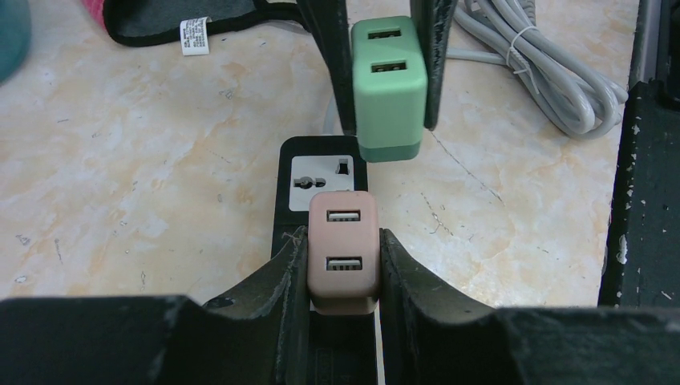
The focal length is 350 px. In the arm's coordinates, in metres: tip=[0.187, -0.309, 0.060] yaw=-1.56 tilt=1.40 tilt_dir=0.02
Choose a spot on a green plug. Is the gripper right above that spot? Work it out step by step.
Green plug: at (390, 72)
Going straight down, the gripper lands at: (345, 237)
Offset right in the picture ≈ 0.018 m
Offset up in the picture ≈ 0.038 m
Picture right, in the arm's axes = (cos(yaw), sin(yaw)) = (cos(-1.56), sin(-1.56)) = (0.011, -1.000)
Picture up, in the arm's axes = (-sin(yaw), cos(yaw)) = (1.000, 0.011)
Move = offset right · picture right + offset up · picture up = 0.018 · (0.011, -1.000) + 0.038 · (1.000, 0.011) = (0.038, -0.018) m
New position = tip + move = (0.187, -0.309) + (0.038, -0.018) = (0.225, -0.327) m
Length of the move = √(0.038² + (-0.018)²) = 0.042 m
Lined up (within 0.02 m)? 0.042 ≥ 0.02, so no
